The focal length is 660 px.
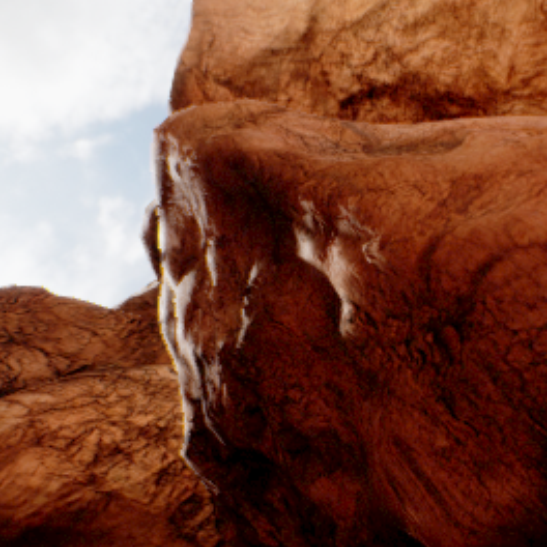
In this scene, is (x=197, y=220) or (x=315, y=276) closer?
(x=315, y=276)

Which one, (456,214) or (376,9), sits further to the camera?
(376,9)

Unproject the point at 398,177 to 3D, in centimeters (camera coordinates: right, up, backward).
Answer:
(122, 91, -629)

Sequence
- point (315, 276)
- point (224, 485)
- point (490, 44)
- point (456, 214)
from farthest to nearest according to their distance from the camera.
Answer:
point (490, 44)
point (224, 485)
point (315, 276)
point (456, 214)

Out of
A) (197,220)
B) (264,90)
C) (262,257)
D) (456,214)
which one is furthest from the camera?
(264,90)

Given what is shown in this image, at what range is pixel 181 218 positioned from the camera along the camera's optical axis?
9257 mm

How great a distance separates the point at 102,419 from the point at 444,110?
12.9 metres

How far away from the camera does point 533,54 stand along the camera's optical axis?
62.0ft

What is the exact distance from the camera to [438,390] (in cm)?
564

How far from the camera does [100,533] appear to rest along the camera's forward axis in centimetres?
1507

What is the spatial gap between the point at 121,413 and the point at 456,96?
13.0 meters

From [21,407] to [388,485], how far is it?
44.9 feet

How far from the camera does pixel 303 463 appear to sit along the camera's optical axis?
789cm

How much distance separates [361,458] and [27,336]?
21621mm

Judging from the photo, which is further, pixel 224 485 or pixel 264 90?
pixel 264 90

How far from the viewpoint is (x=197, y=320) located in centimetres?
896

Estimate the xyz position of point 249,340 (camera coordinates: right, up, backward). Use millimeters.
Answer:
(-216, -788, -7848)

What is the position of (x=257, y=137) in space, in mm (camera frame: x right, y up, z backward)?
(-98, 1498, -7800)

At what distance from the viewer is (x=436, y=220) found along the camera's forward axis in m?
5.73

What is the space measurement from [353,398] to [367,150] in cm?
305

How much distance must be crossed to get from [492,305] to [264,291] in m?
3.13

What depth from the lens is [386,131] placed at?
28.5 ft

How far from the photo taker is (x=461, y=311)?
539 centimetres
